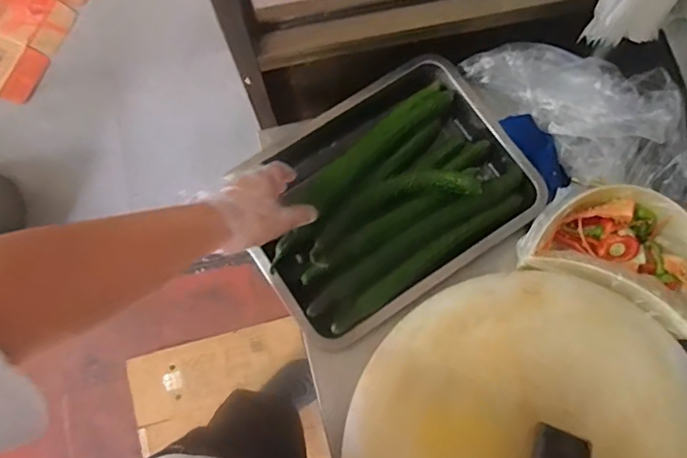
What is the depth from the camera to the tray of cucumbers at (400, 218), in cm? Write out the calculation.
Edge pixels: (269, 282), (499, 125)
Actual size across the view ≈ 39.7 cm
Size in the image = √((499 - 269)² + (282 - 125)²) = 278 px
Focal length ≈ 520 px
Depth = focal length · actual size / size in the image = 520 · 39.7 / 278 = 74.3 cm
